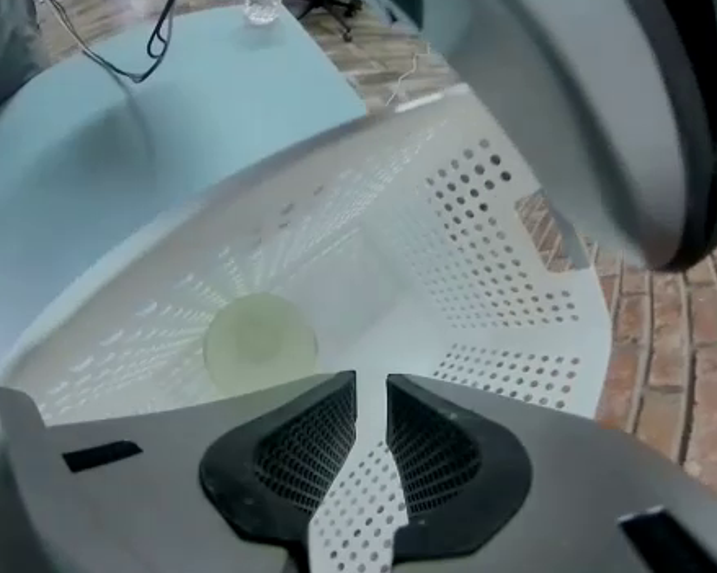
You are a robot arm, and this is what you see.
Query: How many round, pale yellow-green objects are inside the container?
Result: There is one round, pale yellow-green object inside it.
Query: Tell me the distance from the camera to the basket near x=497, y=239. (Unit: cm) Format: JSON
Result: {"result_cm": 20.7}
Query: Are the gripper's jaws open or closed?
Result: The jaws are slightly open, with a narrow gap between them.
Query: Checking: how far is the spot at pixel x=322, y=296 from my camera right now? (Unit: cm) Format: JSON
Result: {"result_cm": 28.8}
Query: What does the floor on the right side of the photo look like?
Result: It looks like reddish-brown brick.
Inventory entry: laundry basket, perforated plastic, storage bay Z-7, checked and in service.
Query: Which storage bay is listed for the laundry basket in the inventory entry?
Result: The laundry basket is listed in storage bay Z-7.
